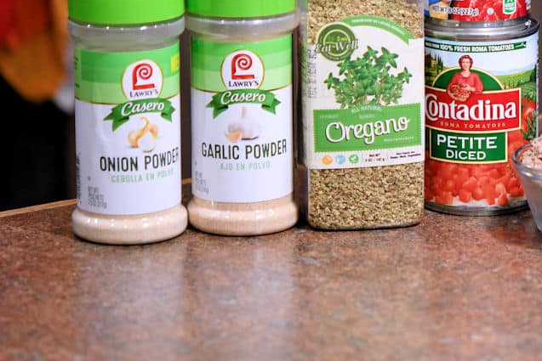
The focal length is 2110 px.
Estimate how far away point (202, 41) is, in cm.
121.0
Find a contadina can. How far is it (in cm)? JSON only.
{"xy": [478, 115], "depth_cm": 124.9}
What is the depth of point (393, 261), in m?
1.198
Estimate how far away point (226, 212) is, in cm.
122.9
